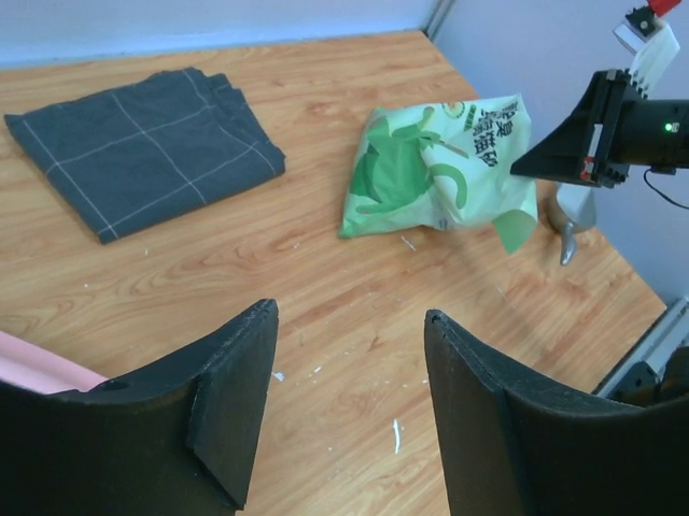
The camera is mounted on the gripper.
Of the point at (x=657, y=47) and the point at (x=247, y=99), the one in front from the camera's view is the point at (x=657, y=47).
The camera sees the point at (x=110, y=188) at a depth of 17 inches.
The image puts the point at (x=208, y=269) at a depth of 18 inches.
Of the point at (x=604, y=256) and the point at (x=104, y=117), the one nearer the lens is the point at (x=104, y=117).
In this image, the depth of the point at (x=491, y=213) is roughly 20 inches.
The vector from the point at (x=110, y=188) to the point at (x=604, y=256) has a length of 29 inches.
